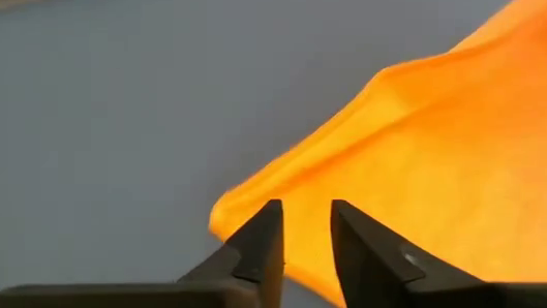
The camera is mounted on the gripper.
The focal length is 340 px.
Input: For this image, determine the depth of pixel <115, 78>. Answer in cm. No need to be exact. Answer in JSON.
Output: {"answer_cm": 25}
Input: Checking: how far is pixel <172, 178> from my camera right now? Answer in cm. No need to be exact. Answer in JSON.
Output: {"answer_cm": 22}
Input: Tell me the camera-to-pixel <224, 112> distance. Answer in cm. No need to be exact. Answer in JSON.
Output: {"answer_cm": 25}
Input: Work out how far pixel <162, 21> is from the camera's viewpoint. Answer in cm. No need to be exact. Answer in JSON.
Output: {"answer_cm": 28}
